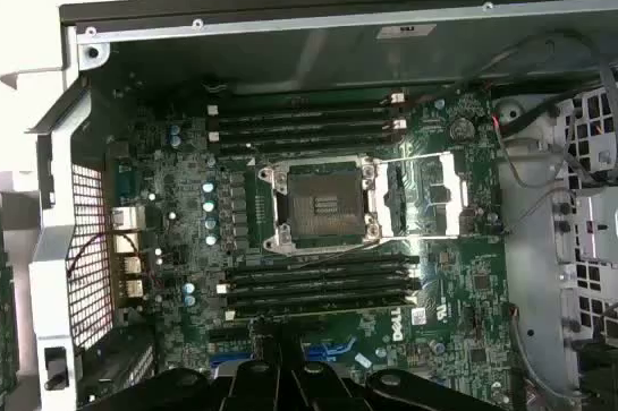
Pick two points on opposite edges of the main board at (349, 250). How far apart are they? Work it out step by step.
True size: about 30.1 cm
Edge pixels: (119, 256), (502, 247)
Size in the image = sqrt((502 - 119)^2 + (256 - 247)^2) = 383 px
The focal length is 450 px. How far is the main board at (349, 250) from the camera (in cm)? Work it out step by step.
Depth = focal length * true size / size in the image = 450 * 30.1 / 383 = 35.4 cm
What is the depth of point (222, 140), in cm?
34.8
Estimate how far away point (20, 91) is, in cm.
20.7
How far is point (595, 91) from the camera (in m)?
0.332
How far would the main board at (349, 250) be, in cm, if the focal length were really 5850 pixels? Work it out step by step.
Depth = focal length * true size / size in the image = 5850 * 30.1 / 383 = 459.8 cm
